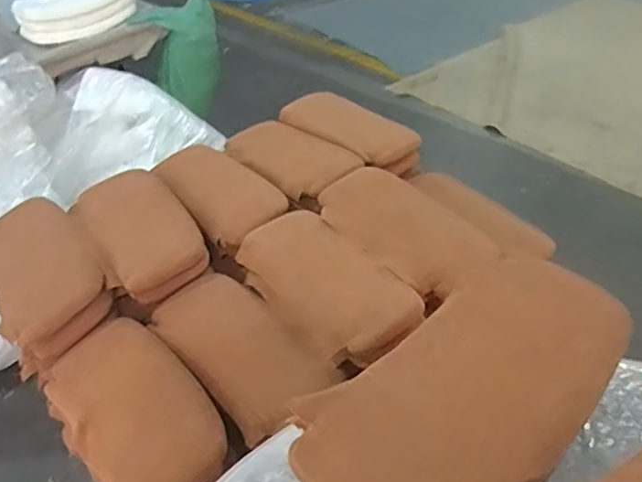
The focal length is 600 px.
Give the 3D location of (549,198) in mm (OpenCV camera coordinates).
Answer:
(851, -160, 2241)

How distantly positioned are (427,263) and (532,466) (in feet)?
2.326

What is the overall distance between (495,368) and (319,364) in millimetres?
527

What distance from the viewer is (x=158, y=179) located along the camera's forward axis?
5.289 feet

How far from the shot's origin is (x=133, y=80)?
2.314m

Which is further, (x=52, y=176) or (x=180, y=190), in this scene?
(x=52, y=176)

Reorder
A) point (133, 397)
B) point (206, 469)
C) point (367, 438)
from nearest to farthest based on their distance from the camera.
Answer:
point (367, 438) → point (206, 469) → point (133, 397)

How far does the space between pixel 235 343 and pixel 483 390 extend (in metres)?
0.689

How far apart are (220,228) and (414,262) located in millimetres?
472

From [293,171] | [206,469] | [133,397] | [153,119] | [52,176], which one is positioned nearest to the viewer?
[206,469]

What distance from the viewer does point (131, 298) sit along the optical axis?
1339mm

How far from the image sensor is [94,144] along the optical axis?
217.2cm

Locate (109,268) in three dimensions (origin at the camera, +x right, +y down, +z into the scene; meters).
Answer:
(-0.475, 0.062, 1.348)

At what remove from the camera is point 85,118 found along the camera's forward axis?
2214mm

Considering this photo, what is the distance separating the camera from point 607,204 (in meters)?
2.159

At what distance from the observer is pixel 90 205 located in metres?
1.523

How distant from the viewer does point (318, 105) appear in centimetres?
180.3

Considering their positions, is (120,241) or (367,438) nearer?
(367,438)

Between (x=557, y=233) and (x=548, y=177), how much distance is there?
0.216 metres

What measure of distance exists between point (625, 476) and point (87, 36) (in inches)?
103.45

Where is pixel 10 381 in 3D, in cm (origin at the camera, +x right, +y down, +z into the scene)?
(-109.5, 49.7, 212.0)

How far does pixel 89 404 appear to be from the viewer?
1203mm
